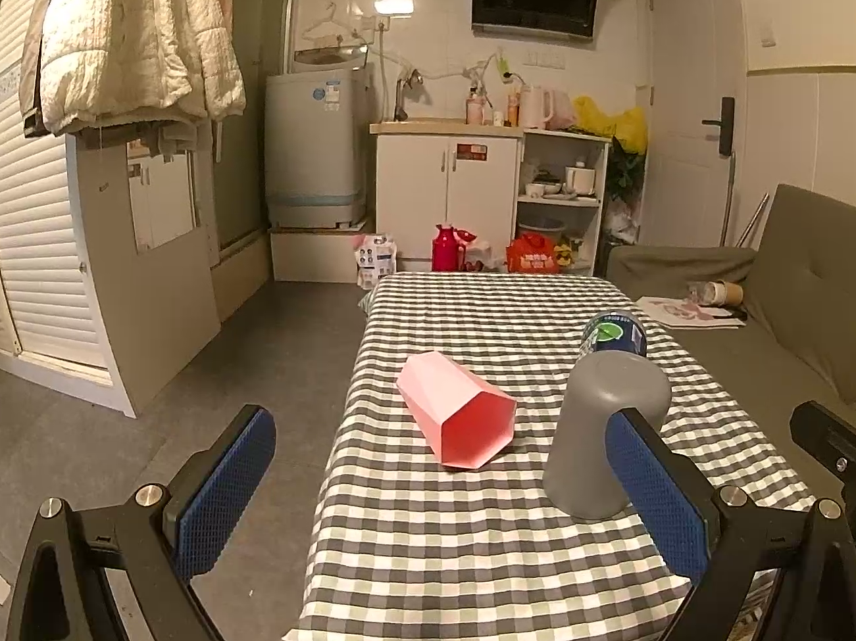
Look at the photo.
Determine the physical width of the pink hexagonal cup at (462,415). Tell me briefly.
6.0 cm or so.
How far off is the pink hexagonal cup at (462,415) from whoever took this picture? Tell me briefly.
26.5 cm from the camera.
